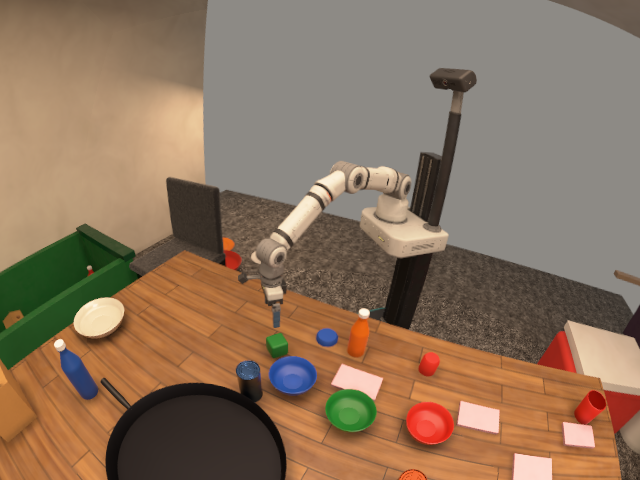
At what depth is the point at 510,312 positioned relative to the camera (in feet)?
7.779

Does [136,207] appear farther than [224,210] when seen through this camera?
No

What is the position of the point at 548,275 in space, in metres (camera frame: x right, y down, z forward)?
(2.762, 0.429, 2.972)

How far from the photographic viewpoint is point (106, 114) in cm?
202.2

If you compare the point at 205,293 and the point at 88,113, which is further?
the point at 88,113

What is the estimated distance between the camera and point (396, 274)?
1678 mm

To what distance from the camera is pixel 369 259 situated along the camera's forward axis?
3051 millimetres

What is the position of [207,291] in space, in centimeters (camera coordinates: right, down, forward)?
(-46.5, 21.3, 119.7)

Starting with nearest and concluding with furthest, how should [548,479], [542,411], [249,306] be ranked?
[548,479]
[542,411]
[249,306]

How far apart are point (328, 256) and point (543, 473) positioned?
263.5cm

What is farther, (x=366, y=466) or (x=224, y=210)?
(x=224, y=210)

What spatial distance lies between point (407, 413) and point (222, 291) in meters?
0.843

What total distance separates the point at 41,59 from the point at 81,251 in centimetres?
159.1

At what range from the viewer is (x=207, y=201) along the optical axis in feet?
5.654

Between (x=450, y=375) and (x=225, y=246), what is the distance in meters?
2.607

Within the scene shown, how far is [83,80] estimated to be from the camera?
1.696 metres

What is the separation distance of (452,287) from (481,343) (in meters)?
0.740

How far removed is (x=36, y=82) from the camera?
1326 millimetres

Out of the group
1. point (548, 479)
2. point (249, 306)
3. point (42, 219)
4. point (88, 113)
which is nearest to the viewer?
point (548, 479)

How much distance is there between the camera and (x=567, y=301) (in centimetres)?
251.3

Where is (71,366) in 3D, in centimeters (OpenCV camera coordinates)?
(-67.7, 34.5, 59.1)

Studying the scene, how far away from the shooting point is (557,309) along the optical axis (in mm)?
2397

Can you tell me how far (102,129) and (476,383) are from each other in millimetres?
3013
